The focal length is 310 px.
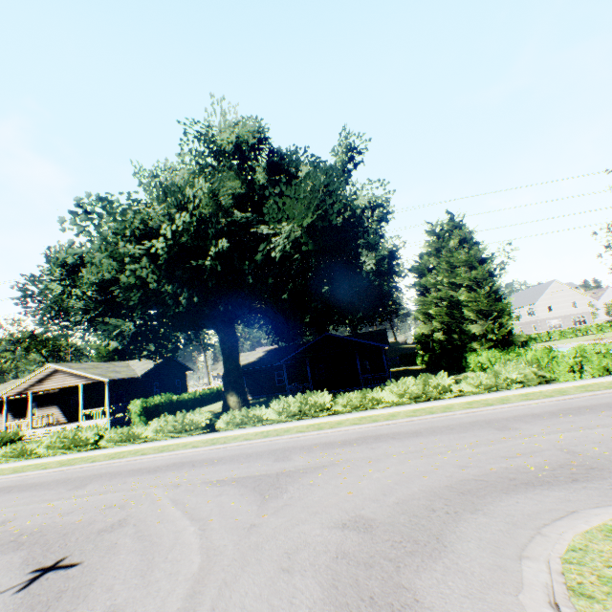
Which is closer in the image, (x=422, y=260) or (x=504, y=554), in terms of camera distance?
(x=504, y=554)

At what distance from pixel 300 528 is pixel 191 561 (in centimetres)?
214

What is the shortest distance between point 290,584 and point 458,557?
2666 millimetres

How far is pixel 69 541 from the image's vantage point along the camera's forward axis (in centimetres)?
738

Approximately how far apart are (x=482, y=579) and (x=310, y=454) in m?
7.54

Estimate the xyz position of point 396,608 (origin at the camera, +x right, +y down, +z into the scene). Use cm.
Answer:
(119, 399, 404)

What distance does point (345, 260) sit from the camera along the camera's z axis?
21.3 meters

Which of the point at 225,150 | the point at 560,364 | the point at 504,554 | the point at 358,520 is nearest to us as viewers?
the point at 504,554

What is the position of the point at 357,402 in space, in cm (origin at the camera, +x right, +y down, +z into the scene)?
(293, 550, 1750)

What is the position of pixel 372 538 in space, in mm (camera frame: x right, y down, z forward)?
(1221, 4277, 5621)

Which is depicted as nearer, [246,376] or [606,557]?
[606,557]

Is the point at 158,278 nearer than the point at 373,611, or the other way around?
the point at 373,611

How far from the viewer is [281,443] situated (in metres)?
13.6

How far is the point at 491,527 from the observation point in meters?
5.41

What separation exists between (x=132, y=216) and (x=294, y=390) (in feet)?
76.1

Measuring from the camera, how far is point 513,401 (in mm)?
14172

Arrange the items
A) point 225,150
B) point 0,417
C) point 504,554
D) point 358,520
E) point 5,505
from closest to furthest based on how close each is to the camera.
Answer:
1. point 504,554
2. point 358,520
3. point 5,505
4. point 225,150
5. point 0,417

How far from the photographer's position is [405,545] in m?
5.29

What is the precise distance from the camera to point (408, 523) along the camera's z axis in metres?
5.92

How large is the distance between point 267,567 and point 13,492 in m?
13.6

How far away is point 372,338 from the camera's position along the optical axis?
119 feet

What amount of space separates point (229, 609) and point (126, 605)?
1818mm

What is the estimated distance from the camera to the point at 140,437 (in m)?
18.5
